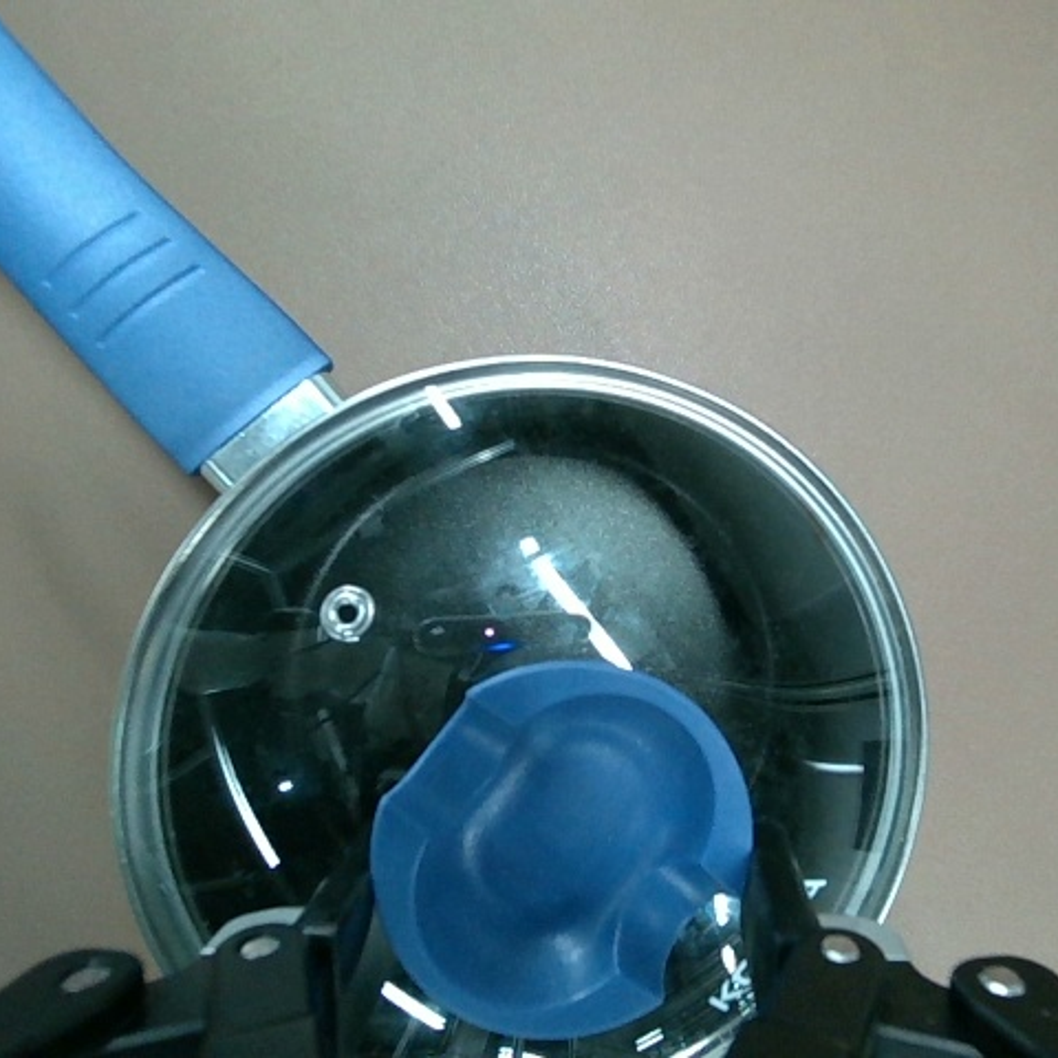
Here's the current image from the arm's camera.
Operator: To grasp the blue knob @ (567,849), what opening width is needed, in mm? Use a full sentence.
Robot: For the blue knob @ (567,849), the width is 59 mm.
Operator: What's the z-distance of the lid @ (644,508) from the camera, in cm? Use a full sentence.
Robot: The camera is separated from the lid @ (644,508) by 21.7 cm.
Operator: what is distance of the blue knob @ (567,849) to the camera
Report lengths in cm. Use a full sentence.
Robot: From the lens, the blue knob @ (567,849) is about 13.8 cm away.
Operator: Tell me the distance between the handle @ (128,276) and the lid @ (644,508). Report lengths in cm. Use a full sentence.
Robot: The Euclidean distance from the handle @ (128,276) to the lid @ (644,508) measures 12.1 cm.
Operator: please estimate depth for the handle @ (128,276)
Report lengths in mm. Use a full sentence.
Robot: Measured from the camera, the handle @ (128,276) is 161 mm away.
